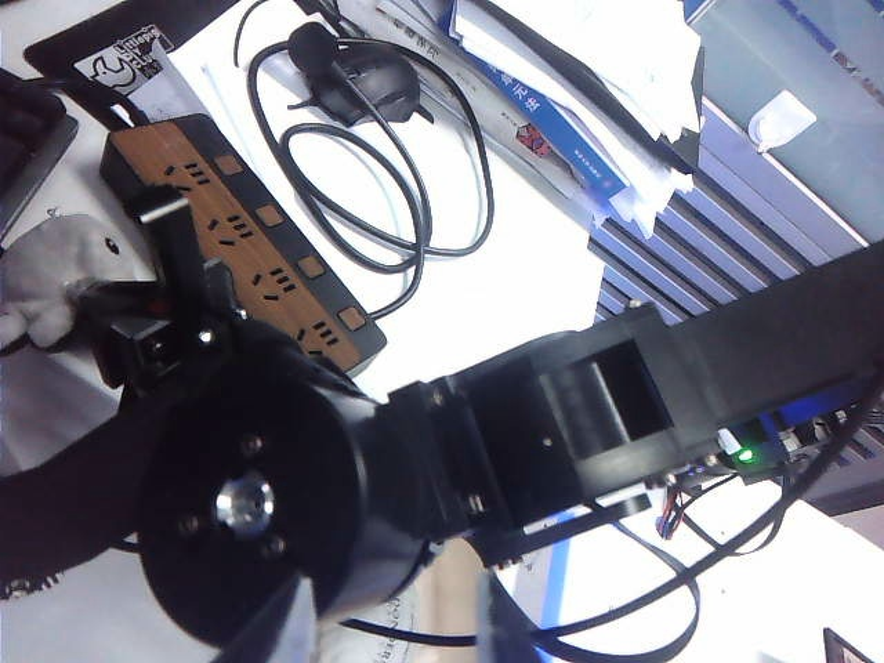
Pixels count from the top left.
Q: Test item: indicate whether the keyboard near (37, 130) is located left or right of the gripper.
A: left
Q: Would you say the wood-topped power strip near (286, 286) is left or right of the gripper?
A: left
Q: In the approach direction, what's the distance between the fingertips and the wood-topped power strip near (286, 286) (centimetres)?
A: 27.9
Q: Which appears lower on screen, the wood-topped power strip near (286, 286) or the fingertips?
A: the fingertips
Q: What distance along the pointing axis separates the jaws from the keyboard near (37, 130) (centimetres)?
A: 27.6
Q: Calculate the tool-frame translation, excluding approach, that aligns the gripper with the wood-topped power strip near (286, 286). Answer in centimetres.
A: 9.4 left, then 8.0 down
